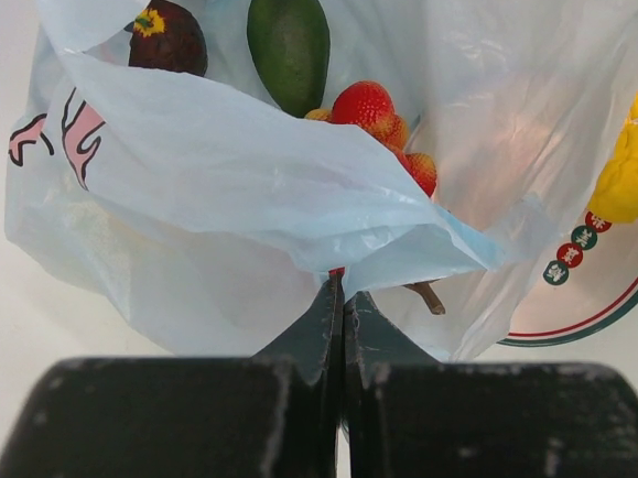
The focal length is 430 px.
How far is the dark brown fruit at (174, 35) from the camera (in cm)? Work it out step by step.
True size ≈ 4.7 cm
Edge pixels: (133, 30), (203, 40)
Size in the image = √((203 − 133)² + (40 − 30)²) = 71 px
Depth = focal length × true size / size in the image = 430 × 4.7 / 71 = 28.5 cm
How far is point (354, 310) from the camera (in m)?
0.110
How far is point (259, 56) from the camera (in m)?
0.302
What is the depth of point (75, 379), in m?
0.033
